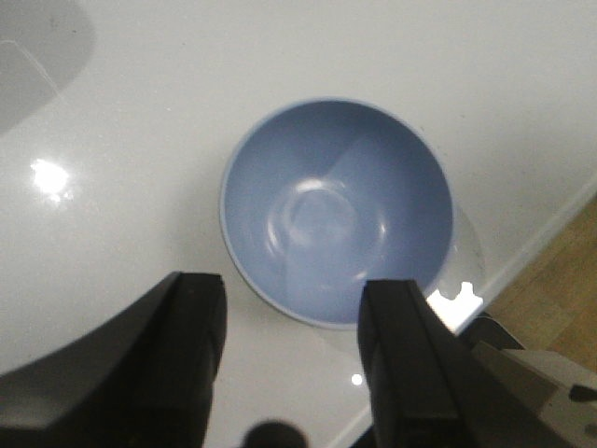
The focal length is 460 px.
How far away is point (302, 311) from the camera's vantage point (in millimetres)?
255

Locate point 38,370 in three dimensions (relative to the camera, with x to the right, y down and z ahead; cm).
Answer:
(-4.1, 2.6, 7.3)

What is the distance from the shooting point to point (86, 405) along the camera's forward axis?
65mm

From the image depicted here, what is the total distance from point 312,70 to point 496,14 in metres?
0.16

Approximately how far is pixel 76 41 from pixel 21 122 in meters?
0.07

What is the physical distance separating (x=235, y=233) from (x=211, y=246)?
0.06 metres

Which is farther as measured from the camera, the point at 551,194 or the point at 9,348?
the point at 551,194

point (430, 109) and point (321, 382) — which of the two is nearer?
point (321, 382)

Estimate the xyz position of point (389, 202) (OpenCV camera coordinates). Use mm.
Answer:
(60, -1, 302)

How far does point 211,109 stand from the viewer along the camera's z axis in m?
0.34

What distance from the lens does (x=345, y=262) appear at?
297mm

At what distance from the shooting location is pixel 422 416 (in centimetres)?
7.2

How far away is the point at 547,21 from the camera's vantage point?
14.56 inches

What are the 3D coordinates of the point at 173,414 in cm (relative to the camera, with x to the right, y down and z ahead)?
(-2.1, 3.5, 7.7)

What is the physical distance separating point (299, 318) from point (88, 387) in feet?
0.53

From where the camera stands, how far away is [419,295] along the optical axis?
10.5 centimetres

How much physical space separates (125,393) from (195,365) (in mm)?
13

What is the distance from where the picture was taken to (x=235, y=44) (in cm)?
35.1

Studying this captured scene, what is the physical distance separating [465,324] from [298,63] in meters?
0.22

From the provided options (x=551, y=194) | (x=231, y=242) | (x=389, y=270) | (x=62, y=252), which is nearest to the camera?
(x=231, y=242)

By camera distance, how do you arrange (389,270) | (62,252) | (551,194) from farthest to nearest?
(551,194) > (62,252) > (389,270)

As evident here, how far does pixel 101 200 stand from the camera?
1.039 ft

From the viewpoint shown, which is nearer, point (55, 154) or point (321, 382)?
point (321, 382)
